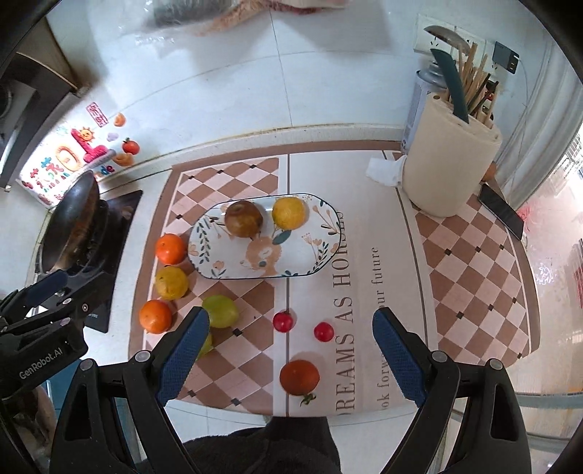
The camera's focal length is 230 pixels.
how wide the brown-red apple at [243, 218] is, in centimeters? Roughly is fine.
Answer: 7 cm
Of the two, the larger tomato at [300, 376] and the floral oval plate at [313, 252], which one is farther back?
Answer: the floral oval plate
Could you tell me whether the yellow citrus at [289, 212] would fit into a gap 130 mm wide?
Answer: yes
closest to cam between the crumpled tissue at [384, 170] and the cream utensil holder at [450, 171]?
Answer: the cream utensil holder
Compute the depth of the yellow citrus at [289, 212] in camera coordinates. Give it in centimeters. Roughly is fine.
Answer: 36 cm
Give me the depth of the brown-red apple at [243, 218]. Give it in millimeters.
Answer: 357 mm
